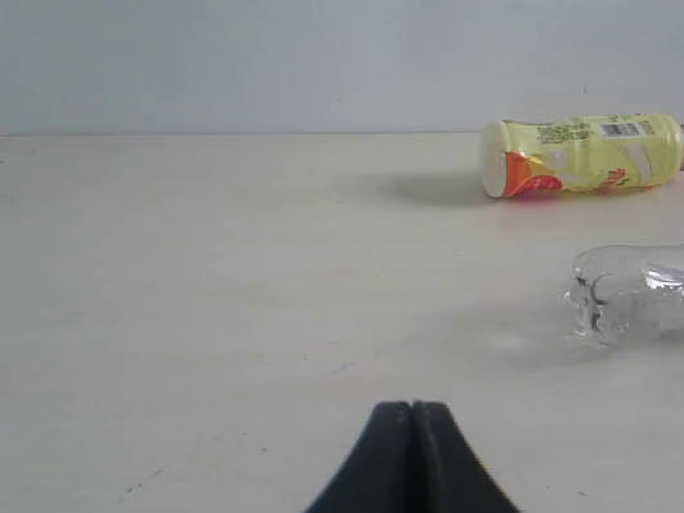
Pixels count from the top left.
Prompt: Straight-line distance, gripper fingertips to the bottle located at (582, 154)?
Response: ~44.4 centimetres.

